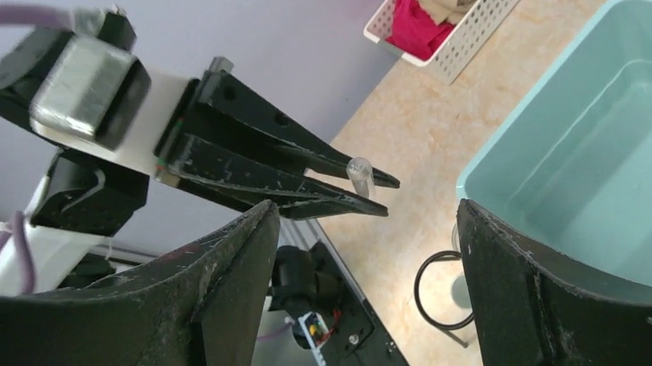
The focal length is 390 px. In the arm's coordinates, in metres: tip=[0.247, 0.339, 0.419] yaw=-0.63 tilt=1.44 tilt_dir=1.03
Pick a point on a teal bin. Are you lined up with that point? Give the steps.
Teal bin: pixel (614, 169)
Where the gripper would land if it went straight down: (570, 324)
Error right in the image: about 0.093 m
Error up in the image: about 0.169 m
Image right, in the arm's axes = (cos(yaw), sin(yaw)) = (cos(-0.63), sin(-0.63)) = (0.808, -0.589)
Image up, in the arm's axes = (-sin(yaw), cos(yaw)) = (0.589, 0.808)
Move = error right * image right + error up * image up = 0.093 * (0.808, -0.589) + 0.169 * (0.589, 0.808) = (0.175, 0.082) m
New position = tip + move = (0.247, 0.339) + (0.175, 0.082) = (0.422, 0.421) m
Distance to move = sqrt(0.175^2 + 0.082^2) = 0.193 m
Lined up (within 0.02 m)? 0.193 >= 0.02, so no
